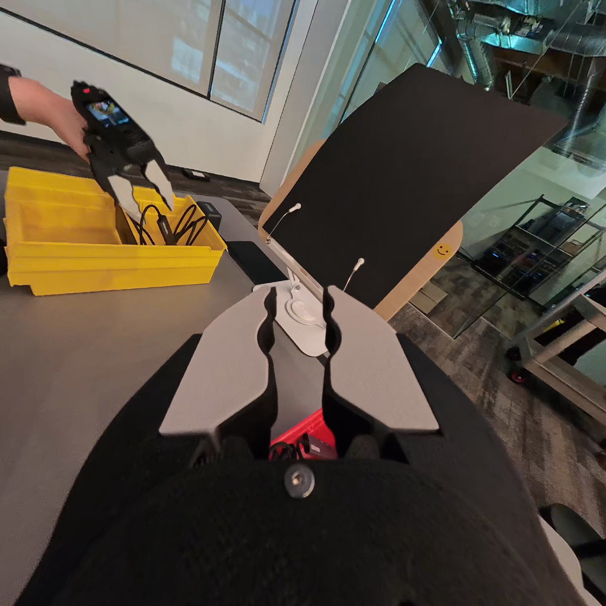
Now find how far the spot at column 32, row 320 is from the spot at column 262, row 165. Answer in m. ~3.703 meters
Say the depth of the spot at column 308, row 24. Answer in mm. ~2716 millimeters
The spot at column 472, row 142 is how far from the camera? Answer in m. ~0.401 meters
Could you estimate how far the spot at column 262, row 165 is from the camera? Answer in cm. ~350.7 centimeters
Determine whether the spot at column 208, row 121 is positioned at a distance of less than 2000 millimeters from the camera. no
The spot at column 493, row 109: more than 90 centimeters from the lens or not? no
